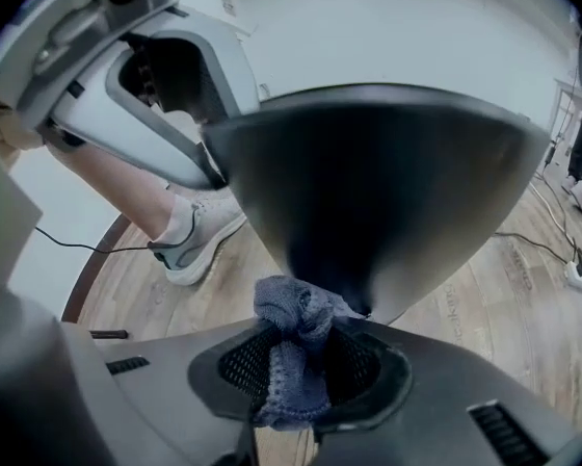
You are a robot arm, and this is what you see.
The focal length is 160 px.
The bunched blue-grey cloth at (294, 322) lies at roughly 9.3 centimetres from the camera.
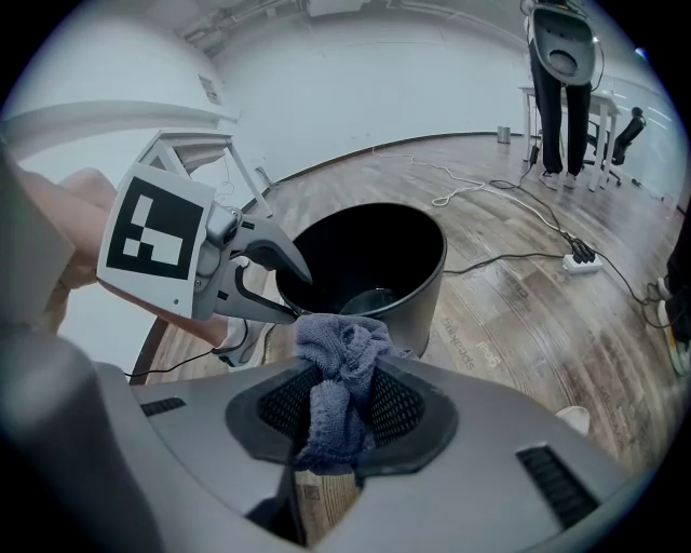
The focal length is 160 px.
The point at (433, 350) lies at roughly 29.8 centimetres from the camera.
